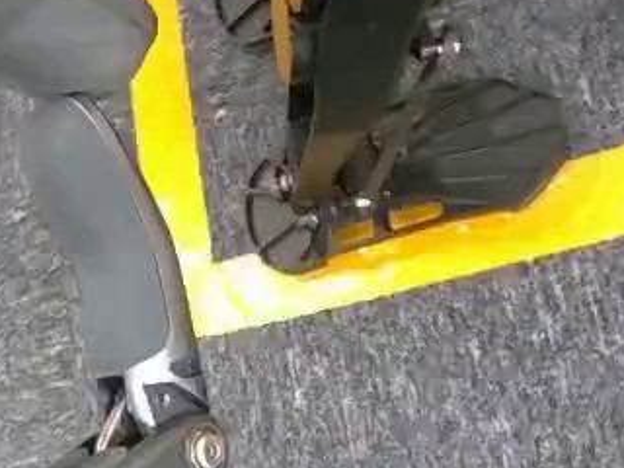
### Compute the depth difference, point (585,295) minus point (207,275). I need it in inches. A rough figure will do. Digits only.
-5

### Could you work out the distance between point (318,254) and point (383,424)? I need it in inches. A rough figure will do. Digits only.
6

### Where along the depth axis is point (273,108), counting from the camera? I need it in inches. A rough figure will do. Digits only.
31

